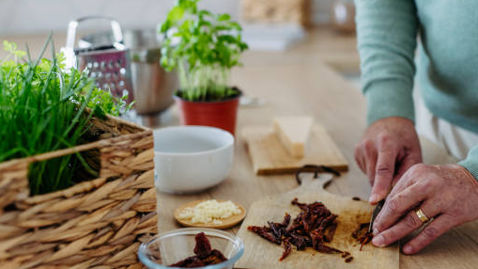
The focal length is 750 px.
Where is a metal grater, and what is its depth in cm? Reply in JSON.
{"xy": [102, 59], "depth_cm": 135.7}
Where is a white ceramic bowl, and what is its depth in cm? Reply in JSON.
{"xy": [192, 157], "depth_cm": 122.4}
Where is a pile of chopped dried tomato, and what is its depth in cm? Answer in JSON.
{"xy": [302, 229], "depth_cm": 112.1}
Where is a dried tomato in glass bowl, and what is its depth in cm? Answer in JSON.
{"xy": [191, 262], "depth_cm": 98.9}
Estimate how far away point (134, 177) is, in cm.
97.8
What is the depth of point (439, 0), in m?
1.478
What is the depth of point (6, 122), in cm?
93.7
